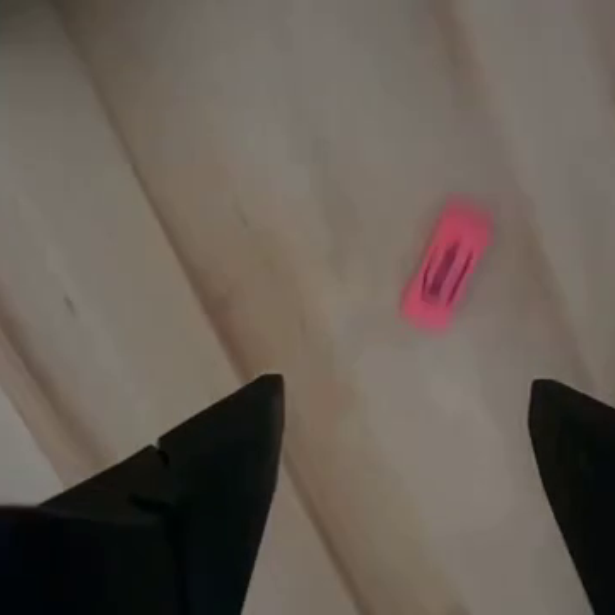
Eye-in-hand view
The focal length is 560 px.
Prompt: The eraser at pixel x=445, y=265, length end to end?
Response: Roughly 55 mm.

Prompt: Not the length, the width: how wide is the eraser at pixel x=445, y=265?
Response: It measures about 22 mm.

